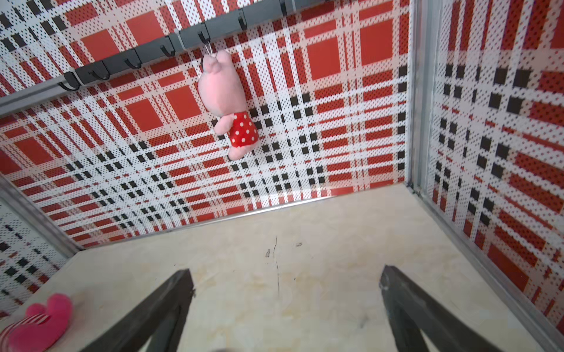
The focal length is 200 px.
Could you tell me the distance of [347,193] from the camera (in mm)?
611

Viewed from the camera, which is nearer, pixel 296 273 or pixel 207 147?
pixel 296 273

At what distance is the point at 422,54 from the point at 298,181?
404 millimetres

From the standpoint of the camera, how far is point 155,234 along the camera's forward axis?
0.717 meters

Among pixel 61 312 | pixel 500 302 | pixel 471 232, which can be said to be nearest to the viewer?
pixel 500 302

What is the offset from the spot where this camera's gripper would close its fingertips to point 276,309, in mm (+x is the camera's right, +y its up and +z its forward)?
(-14, -190, 280)

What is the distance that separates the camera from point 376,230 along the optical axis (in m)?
0.470

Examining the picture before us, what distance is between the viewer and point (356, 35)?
424 millimetres

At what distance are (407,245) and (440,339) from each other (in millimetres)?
424

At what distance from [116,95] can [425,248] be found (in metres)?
0.790

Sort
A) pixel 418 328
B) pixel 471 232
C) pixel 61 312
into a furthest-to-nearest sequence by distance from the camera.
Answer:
pixel 61 312 → pixel 471 232 → pixel 418 328

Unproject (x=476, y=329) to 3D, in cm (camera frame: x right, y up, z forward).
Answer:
(27.5, -20.9, 28.2)

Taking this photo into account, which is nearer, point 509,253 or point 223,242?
point 509,253

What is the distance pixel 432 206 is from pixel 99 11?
2.827 ft

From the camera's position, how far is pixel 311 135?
1.760ft

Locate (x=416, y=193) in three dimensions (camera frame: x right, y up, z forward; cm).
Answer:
(36.0, -5.0, 53.5)

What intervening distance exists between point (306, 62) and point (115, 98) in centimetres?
48.7

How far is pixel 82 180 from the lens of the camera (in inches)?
24.27

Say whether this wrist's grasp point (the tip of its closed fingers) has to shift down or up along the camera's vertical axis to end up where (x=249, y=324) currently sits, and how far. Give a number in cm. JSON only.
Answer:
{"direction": "down", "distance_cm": 21.0}

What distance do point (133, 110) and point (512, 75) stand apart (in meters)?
0.745

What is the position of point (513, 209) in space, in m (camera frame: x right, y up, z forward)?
(0.346, -0.050, 0.297)

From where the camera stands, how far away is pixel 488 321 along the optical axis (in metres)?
0.288

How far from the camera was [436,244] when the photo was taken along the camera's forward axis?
1.322ft

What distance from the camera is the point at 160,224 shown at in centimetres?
70.1

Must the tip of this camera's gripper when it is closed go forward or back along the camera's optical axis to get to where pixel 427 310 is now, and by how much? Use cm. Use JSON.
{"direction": "back", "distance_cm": 2.7}

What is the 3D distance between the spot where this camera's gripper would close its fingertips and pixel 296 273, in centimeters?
36.6

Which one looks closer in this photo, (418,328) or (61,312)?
(418,328)
